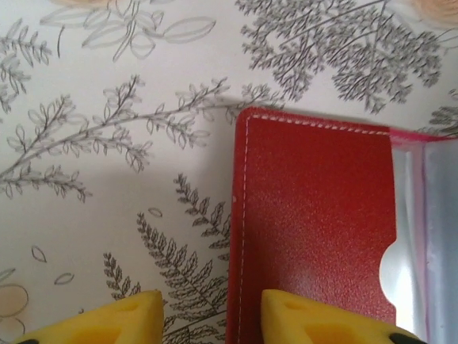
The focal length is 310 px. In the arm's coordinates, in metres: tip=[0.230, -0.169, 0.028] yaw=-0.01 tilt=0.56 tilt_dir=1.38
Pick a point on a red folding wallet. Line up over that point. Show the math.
Red folding wallet: pixel (312, 226)
Going straight down, the gripper lands at: (207, 291)
Offset right in the picture ≈ 0.036 m
Offset up in the picture ≈ 0.022 m
Picture right, in the arm's axes = (cos(yaw), sin(yaw)) = (cos(-0.01), sin(-0.01)) = (1.000, -0.010)
Picture up, in the arm's axes = (-sin(yaw), cos(yaw)) = (0.010, 1.000)
Move = offset right × picture right + offset up × picture up = 0.036 × (1.000, -0.010) + 0.022 × (0.010, 1.000) = (0.036, 0.022) m
New position = tip + move = (0.230, -0.169) + (0.036, 0.022) = (0.266, -0.147) m
Distance to move = √(0.036² + 0.022²) = 0.042 m
Lined up to begin with (within 0.02 m)? 0.042 ≥ 0.02, so no
